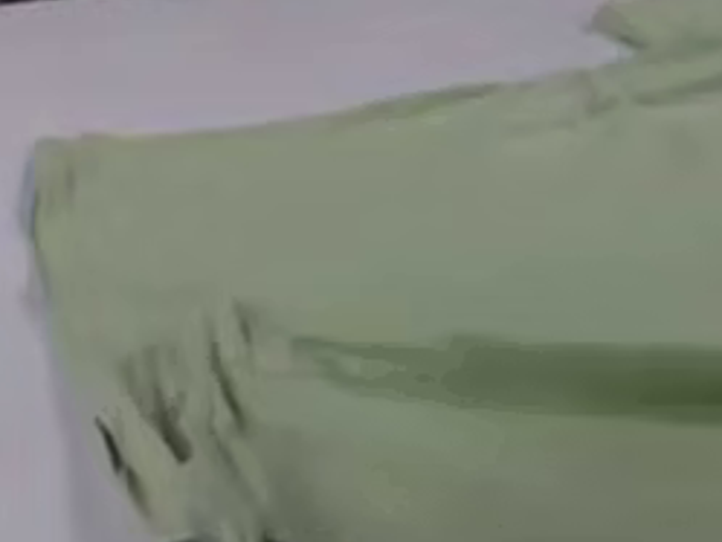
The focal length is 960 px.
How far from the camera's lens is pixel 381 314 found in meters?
0.379

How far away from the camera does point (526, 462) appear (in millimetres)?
320

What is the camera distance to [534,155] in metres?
0.478

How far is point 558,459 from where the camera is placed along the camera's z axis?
1.060ft

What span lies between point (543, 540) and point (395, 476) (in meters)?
0.046

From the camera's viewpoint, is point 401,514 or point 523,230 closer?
point 401,514

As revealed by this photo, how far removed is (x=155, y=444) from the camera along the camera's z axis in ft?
0.992

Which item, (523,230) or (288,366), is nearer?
(288,366)

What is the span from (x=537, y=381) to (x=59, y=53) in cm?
36.3

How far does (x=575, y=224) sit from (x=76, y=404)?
0.749 ft

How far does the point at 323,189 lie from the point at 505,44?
191 mm

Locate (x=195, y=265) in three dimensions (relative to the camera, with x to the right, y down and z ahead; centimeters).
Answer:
(-7.0, -0.2, 39.8)

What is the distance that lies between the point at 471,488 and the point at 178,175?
0.221 metres

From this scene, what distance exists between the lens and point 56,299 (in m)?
0.372

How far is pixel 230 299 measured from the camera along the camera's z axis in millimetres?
378

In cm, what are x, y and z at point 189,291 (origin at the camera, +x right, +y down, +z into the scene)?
(-7.0, 0.8, 38.2)

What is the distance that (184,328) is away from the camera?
0.360 m

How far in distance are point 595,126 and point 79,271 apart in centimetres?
26.2

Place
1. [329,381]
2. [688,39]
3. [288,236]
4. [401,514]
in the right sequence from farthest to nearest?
[688,39] → [288,236] → [329,381] → [401,514]

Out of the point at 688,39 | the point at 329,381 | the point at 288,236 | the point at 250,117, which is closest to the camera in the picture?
the point at 329,381

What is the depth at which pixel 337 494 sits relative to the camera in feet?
0.954

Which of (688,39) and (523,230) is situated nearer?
(523,230)

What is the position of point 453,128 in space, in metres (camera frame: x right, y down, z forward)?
(0.042, -0.069, 0.492)
